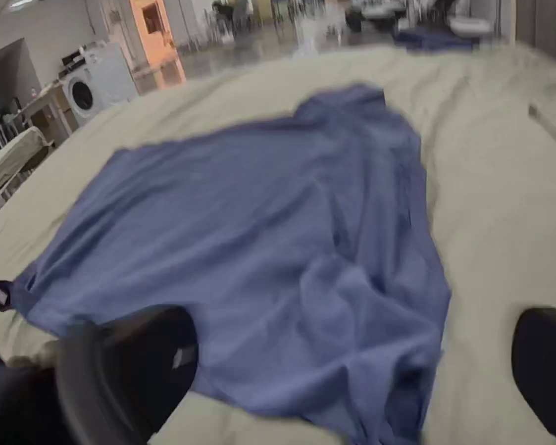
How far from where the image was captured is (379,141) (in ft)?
1.226

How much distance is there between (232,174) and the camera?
42.6 centimetres

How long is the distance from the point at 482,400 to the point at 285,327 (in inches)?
6.49

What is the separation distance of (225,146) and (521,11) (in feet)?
3.682

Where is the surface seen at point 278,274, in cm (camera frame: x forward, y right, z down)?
(27.2, -0.1, 5.0)

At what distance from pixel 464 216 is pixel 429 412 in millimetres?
198

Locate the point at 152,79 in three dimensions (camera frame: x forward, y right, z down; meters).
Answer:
(4.717, -2.578, -2.562)

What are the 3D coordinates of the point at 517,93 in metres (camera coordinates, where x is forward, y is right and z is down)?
(0.382, 0.478, -0.255)

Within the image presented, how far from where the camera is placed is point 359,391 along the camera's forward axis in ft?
0.561

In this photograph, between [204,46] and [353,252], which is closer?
[353,252]

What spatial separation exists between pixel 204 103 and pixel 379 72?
49.8cm

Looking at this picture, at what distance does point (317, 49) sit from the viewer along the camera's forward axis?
10.142ft

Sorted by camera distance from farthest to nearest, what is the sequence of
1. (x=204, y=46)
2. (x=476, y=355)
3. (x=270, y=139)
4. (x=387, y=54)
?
(x=204, y=46), (x=387, y=54), (x=270, y=139), (x=476, y=355)

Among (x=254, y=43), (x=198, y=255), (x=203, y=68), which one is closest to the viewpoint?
(x=198, y=255)

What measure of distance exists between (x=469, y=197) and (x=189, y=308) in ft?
1.060

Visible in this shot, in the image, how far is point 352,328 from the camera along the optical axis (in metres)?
0.209

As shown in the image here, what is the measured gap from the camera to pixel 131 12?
18.565 ft

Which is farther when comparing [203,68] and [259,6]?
[259,6]

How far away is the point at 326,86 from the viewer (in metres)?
0.613

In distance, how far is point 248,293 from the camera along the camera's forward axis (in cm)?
27.0

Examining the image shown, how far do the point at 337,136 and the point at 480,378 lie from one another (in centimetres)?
37.4

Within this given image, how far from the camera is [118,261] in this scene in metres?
0.352

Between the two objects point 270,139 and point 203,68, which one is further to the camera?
point 203,68
